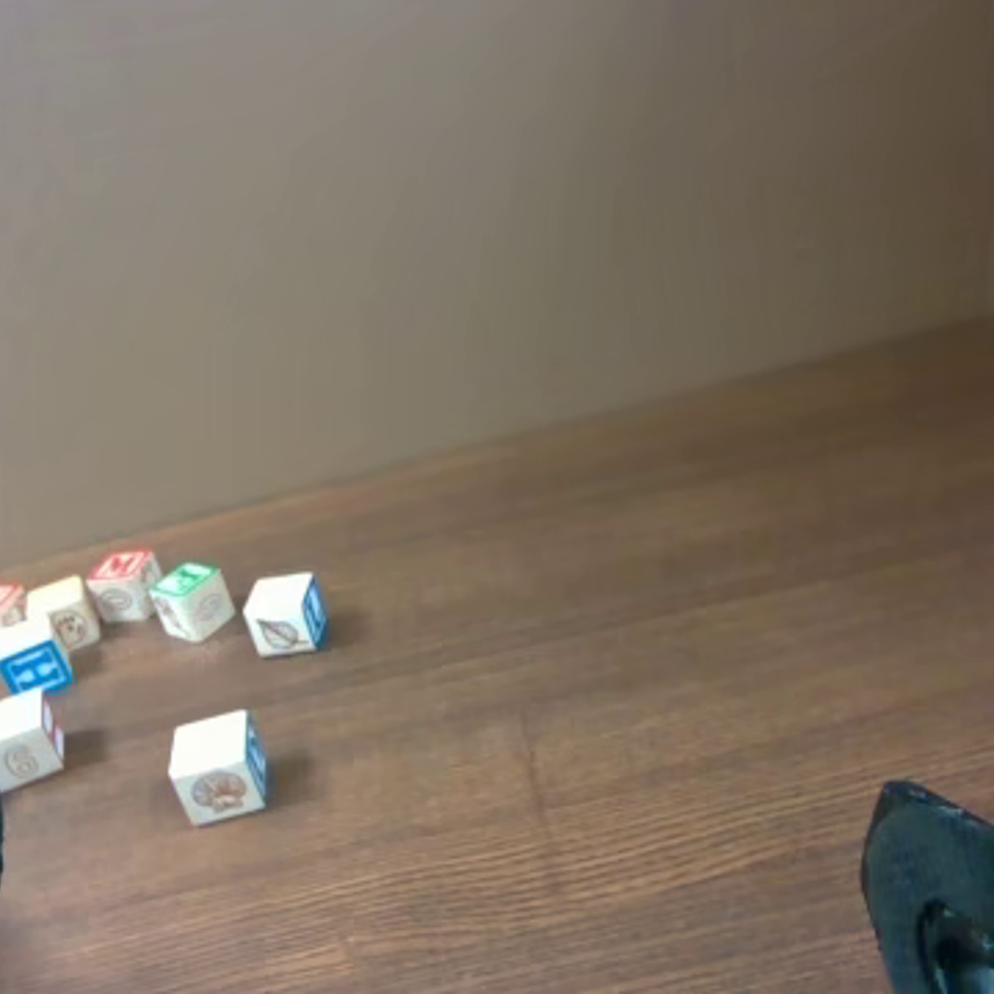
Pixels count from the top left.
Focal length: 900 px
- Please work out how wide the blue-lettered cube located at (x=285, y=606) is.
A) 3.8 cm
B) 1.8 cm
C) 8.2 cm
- A
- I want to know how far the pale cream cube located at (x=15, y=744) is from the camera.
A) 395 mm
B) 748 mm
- A
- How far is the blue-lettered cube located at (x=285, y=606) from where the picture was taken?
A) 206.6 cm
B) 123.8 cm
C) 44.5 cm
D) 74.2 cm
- C
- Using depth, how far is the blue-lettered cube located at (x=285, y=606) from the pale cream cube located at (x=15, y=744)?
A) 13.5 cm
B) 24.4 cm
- A
